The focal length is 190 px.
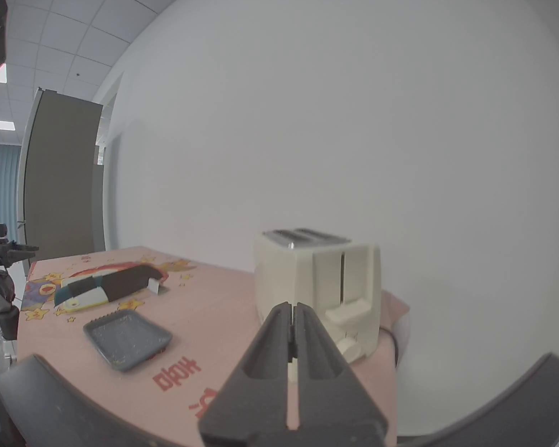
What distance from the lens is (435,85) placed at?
29.3 cm

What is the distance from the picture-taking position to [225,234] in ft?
2.016

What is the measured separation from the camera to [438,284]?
13.34 inches

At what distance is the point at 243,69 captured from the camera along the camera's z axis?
53.9 cm

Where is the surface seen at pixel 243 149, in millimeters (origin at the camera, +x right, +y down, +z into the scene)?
(-116, -235, 560)

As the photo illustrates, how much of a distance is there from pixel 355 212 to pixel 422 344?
39.7 cm

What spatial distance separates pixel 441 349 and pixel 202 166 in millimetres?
949

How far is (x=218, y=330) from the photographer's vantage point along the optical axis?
28.9cm

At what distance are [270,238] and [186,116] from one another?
74.9 cm

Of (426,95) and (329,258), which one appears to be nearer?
(329,258)

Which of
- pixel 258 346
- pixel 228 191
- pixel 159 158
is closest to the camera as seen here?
pixel 258 346

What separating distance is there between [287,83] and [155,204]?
2.590 feet

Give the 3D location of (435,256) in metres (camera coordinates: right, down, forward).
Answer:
(0.353, 0.082, 0.339)

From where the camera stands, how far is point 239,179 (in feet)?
1.881

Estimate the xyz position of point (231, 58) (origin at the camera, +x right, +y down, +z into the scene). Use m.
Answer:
(-0.200, -0.639, 0.560)

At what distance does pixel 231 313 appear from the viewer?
1.125 ft

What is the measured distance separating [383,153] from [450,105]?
221 millimetres

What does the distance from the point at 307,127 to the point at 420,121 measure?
0.954 feet

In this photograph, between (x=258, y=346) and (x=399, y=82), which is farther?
(x=399, y=82)

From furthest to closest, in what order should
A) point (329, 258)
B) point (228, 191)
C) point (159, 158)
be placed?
point (159, 158), point (228, 191), point (329, 258)

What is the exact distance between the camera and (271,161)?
518mm

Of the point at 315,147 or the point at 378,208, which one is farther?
the point at 315,147

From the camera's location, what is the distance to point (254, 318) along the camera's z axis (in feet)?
1.080
